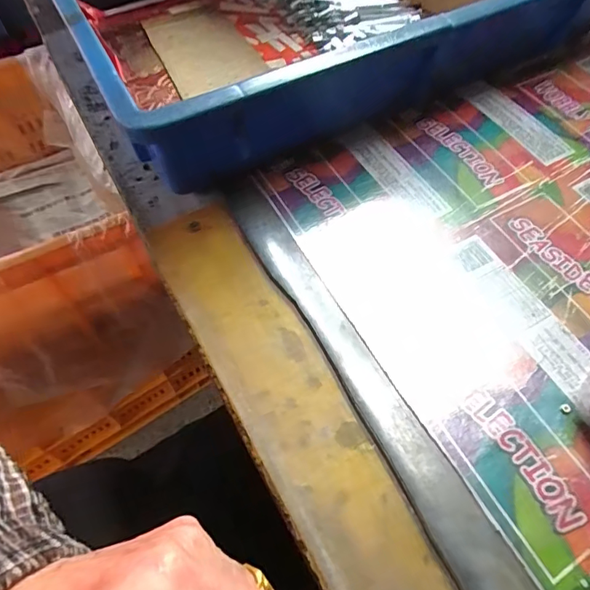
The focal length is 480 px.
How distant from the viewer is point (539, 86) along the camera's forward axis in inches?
14.88

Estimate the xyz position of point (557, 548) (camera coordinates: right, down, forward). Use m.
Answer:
(0.114, 0.110, 0.214)

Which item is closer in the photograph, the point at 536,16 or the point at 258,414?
the point at 258,414

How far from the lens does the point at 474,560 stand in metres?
0.210

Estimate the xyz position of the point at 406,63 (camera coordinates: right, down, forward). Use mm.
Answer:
(74, -153, 308)

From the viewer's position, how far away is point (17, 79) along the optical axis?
2.032 feet

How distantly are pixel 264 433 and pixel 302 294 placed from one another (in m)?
0.082

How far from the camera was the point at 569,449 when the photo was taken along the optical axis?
23.7 cm

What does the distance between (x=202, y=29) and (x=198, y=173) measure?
7.82 inches

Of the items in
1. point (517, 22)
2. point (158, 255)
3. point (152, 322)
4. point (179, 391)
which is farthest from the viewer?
point (179, 391)

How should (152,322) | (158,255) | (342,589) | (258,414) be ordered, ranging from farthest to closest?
(152,322) → (158,255) → (258,414) → (342,589)

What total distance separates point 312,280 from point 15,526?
0.181m

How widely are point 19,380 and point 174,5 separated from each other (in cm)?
41.8

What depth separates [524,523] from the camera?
8.61 inches

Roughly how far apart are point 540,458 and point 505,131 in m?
0.238

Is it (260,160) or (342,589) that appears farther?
(260,160)

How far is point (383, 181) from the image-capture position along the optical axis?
328mm

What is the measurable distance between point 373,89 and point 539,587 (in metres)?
0.287

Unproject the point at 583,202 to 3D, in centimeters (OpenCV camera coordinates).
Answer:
(19.3, -6.2, 31.5)

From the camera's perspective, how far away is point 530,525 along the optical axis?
0.717ft

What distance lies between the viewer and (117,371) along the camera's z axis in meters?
0.613

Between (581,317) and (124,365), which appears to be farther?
(124,365)

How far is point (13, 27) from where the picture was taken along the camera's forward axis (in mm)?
689
